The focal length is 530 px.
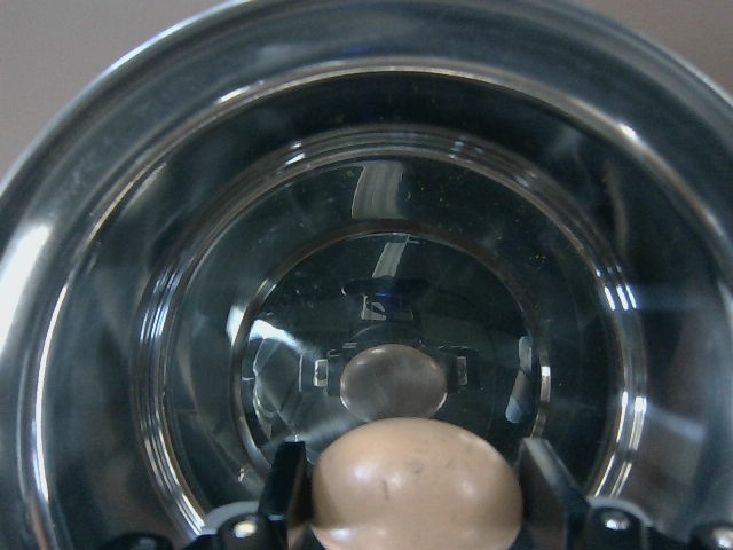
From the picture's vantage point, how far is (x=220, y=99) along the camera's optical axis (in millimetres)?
154

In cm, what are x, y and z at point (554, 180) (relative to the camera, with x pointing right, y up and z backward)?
(6.6, 3.4, -19.0)

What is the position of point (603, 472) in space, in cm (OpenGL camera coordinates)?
(8.8, -7.6, -20.2)

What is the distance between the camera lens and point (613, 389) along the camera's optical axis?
8.14 inches

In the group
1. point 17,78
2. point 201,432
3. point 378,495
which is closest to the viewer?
point 378,495

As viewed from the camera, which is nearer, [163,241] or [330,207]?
[163,241]

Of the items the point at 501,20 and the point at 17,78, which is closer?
the point at 501,20

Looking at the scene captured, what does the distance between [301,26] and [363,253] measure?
94 mm

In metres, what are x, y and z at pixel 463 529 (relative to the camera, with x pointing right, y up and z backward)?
(0.022, -0.063, -0.129)

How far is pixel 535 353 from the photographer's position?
219mm

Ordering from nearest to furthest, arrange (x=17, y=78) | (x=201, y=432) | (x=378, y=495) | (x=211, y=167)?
(x=378, y=495), (x=211, y=167), (x=201, y=432), (x=17, y=78)

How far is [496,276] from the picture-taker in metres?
0.220

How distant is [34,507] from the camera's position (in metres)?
0.148

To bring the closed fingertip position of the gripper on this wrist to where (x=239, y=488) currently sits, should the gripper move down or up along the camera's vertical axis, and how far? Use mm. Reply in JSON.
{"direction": "down", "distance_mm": 26}

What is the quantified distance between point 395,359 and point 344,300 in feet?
0.106

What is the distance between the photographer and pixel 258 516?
0.113 m

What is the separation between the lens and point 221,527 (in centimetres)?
10.9

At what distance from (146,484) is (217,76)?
5.58 inches

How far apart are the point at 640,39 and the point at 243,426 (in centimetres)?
18.9

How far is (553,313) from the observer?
0.217 m

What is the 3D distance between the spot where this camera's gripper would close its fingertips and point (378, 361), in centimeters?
5.2

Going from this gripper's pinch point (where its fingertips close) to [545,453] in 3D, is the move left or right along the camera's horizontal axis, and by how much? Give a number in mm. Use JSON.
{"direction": "right", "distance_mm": 35}

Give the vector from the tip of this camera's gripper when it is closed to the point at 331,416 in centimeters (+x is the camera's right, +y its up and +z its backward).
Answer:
(-2.7, 0.3, -4.6)

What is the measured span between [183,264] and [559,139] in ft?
0.450

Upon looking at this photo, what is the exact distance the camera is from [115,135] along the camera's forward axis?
0.144 metres

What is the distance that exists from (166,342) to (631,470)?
7.09 inches

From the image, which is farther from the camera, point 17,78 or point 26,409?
point 17,78
